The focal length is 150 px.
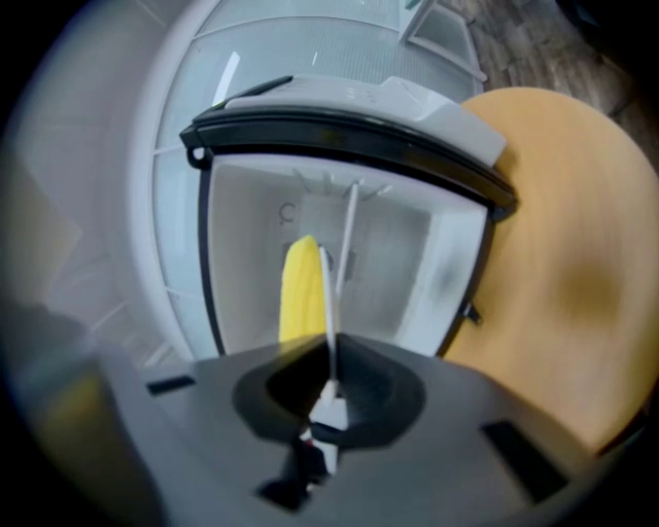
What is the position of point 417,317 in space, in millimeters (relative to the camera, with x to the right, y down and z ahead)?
(198, 133, 320)

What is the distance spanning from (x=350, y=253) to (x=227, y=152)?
0.326 metres

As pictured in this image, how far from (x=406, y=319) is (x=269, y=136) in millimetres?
442

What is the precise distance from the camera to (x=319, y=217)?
365 mm

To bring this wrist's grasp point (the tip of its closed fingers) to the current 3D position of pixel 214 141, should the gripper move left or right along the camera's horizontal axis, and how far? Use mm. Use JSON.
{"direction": "left", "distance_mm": 120}

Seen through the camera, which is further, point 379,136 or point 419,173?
point 419,173

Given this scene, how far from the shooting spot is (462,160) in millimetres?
122

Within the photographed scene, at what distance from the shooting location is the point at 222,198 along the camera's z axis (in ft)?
0.583

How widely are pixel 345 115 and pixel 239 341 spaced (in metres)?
0.382

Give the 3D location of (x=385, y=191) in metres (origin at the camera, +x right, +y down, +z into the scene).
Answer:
(0.080, -0.101, 0.212)

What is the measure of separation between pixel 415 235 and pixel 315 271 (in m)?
0.331

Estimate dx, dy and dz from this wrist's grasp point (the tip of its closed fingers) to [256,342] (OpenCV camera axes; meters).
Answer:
(-0.163, 0.135, 0.202)

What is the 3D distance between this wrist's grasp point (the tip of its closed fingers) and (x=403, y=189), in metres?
0.195

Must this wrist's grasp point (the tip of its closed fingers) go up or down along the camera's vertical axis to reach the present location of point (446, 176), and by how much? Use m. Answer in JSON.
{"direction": "up", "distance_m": 0.146}

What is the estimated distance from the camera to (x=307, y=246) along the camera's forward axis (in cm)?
13.7

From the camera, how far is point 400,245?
38.3cm

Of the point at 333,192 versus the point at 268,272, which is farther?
the point at 268,272

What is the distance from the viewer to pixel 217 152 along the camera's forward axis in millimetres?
145

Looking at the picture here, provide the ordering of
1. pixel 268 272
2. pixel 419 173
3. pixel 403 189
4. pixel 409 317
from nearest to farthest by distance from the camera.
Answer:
pixel 419 173
pixel 403 189
pixel 409 317
pixel 268 272

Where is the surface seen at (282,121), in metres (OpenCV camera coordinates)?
(-0.046, -0.129, 0.113)

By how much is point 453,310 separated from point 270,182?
15.70 inches

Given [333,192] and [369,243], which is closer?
[333,192]

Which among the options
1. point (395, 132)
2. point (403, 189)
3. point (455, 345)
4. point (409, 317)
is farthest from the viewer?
point (409, 317)

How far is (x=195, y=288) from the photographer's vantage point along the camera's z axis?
2.923 ft

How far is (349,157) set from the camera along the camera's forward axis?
156mm

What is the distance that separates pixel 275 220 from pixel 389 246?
0.969ft

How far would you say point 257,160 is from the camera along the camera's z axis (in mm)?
154
